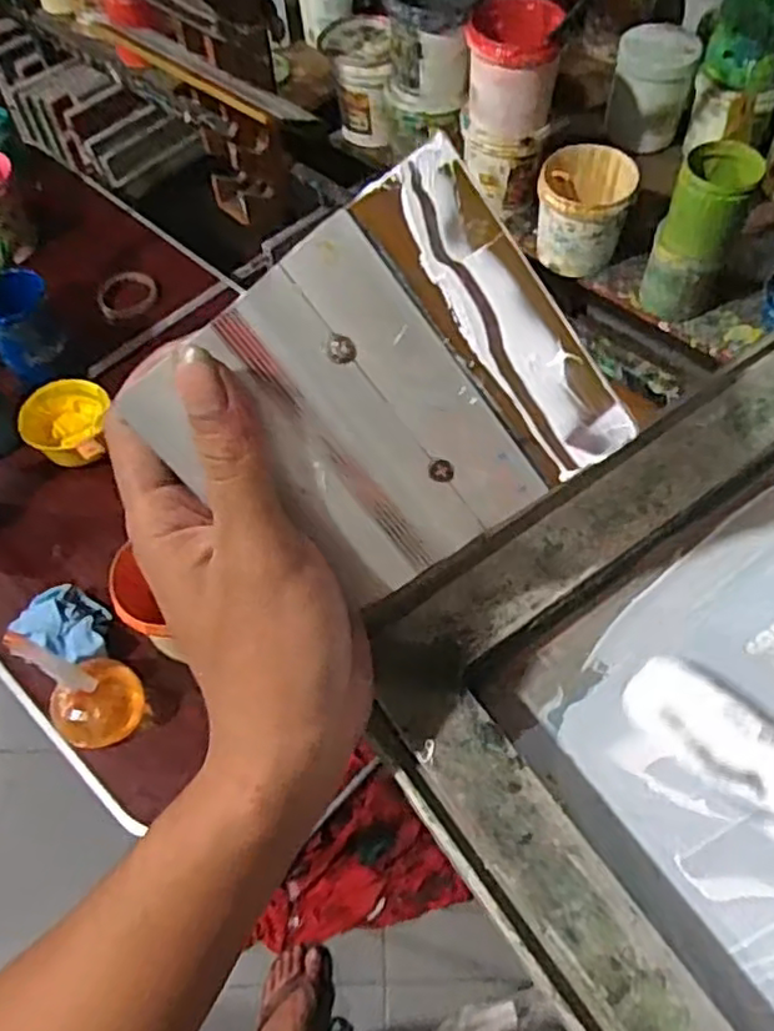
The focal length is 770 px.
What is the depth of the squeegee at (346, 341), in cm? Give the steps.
Edge pixels: (195, 495), (520, 249)
True span: about 12.1 cm
Span in pixels = sqrt((520 - 195)^2 + (495 - 249)^2) = 408 px
Depth = focal length * true span / span in pixels = 770 * 12.1 / 408 = 22.8 cm
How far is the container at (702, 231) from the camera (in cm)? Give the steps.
Edge pixels: (735, 142), (658, 320)
True span: about 23.8 cm
Span in pixels = sqrt((735 - 658)^2 + (320 - 142)^2) = 194 px
Depth = focal length * true span / span in pixels = 770 * 23.8 / 194 = 94.5 cm
